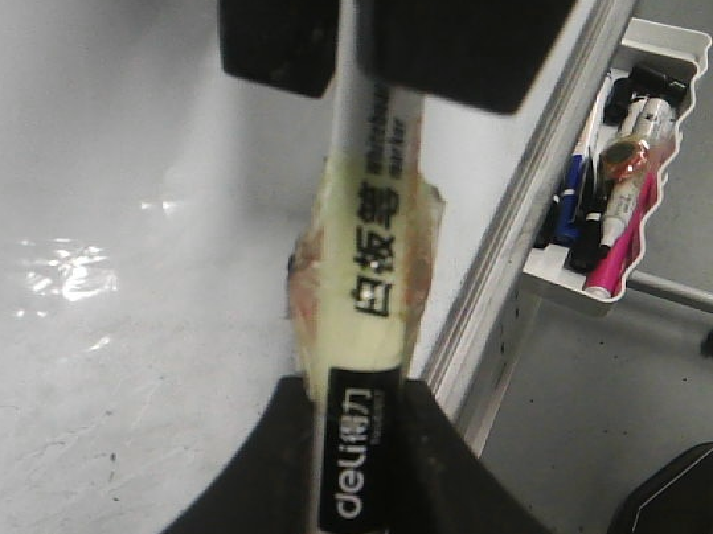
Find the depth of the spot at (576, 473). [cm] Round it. Approximately 97 centimeters.
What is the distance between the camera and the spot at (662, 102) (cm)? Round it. Approximately 43 centimeters.
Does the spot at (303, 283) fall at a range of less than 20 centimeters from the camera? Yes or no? Yes.
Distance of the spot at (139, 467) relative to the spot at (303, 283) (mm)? Approximately 85 millimeters.
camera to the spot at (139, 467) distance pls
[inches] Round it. Approximately 6 inches.
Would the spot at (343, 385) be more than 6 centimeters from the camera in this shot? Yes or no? Yes.
